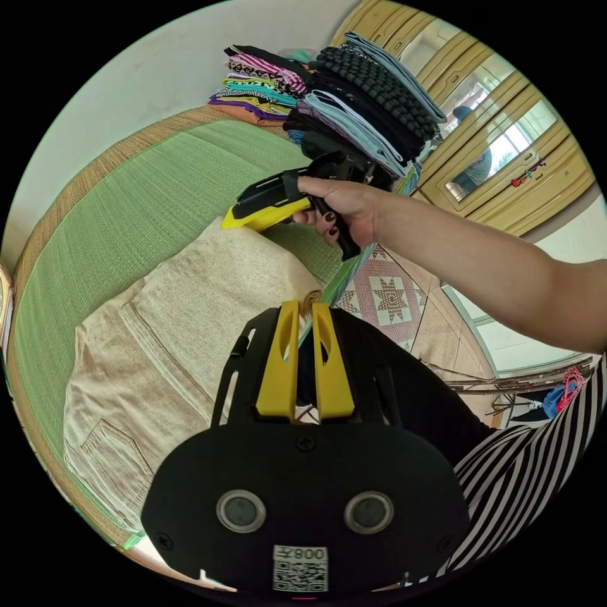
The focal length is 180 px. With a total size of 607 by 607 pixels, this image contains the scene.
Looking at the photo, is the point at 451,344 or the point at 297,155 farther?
the point at 451,344

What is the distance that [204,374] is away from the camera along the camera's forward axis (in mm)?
218

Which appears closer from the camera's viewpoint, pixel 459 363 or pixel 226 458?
pixel 226 458

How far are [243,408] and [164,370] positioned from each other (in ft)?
0.79

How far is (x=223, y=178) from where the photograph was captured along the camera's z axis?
32.4cm

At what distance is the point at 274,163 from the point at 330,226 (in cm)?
36.6

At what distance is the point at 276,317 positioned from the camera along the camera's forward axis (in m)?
0.11

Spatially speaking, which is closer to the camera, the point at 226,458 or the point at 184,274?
the point at 226,458

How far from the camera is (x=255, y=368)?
7.6 cm

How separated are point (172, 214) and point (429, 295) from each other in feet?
5.81

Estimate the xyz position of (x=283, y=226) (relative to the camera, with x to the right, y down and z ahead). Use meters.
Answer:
(-0.048, -0.162, 0.324)

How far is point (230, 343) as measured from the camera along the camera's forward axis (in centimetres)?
23.9

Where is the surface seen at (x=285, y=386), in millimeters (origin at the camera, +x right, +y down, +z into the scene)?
(-9, 33, 70)

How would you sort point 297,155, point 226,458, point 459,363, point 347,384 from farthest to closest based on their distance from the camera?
point 459,363
point 297,155
point 347,384
point 226,458

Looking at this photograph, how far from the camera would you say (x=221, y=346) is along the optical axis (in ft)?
0.77

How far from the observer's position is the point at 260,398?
65 millimetres

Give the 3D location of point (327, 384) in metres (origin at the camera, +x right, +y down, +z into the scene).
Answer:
(0.008, 0.032, 0.071)

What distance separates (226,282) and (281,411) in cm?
24.5

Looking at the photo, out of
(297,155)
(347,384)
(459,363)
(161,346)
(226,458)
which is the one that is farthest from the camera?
(459,363)

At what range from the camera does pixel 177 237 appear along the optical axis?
0.27 m

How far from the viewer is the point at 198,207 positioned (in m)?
0.29

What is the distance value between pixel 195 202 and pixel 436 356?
1.74 metres

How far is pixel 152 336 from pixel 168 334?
0.03m
